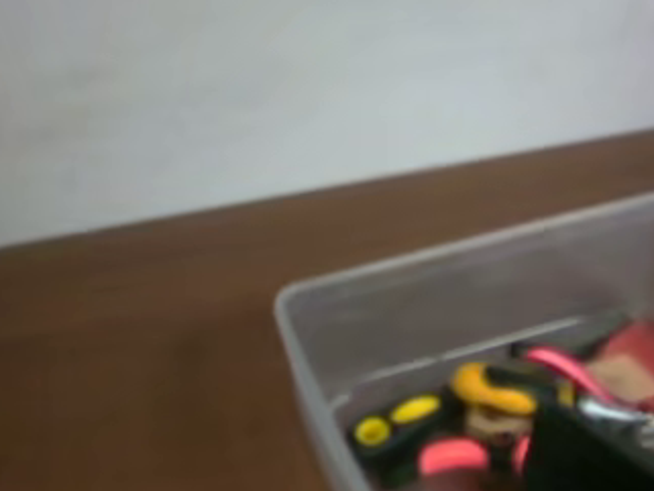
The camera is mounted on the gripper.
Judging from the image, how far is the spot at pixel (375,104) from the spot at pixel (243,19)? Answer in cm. About 16.8cm.
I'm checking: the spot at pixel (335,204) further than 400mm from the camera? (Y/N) Y.
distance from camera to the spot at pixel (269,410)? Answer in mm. Close to 488mm.
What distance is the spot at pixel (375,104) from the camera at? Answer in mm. About 690mm from the camera.
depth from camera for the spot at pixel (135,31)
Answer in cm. The spot at pixel (135,31) sits about 57.8cm away.
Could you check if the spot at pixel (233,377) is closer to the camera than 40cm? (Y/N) N.
